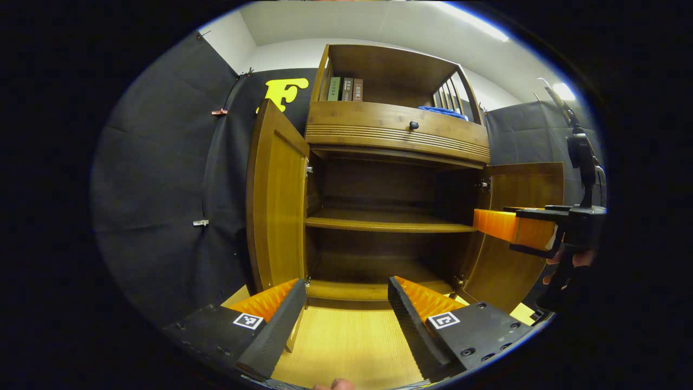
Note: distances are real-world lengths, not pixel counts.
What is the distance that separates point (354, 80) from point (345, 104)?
375 millimetres

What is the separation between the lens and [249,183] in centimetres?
15.2

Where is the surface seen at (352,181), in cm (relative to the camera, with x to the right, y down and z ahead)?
(3.3, -8.7, 79.6)

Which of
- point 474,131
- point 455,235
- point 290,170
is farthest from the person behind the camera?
point 455,235

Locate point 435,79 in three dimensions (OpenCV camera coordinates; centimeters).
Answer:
(45.3, -68.1, 59.0)

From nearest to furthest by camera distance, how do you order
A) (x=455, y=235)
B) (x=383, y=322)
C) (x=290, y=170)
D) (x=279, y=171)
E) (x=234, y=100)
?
1. (x=279, y=171)
2. (x=290, y=170)
3. (x=383, y=322)
4. (x=455, y=235)
5. (x=234, y=100)

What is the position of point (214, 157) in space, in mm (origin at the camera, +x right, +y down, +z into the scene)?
(-760, -269, 768)

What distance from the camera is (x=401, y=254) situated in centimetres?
83.3

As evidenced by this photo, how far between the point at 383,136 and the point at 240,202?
84.0 centimetres

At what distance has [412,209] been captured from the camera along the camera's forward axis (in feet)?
2.61

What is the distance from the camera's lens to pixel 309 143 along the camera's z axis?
42.8 centimetres

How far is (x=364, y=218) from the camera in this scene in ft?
1.88

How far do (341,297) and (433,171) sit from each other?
752 millimetres

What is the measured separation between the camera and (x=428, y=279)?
23.27 inches

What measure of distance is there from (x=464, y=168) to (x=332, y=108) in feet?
1.65

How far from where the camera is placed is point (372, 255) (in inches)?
32.87

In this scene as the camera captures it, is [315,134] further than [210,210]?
No

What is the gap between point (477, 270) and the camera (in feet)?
1.25

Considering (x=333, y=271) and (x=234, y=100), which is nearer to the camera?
(x=333, y=271)

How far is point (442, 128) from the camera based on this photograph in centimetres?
40.6

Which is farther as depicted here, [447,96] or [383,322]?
[447,96]

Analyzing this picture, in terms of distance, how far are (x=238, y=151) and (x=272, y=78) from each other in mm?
605

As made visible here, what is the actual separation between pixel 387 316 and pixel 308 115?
2.578 ft
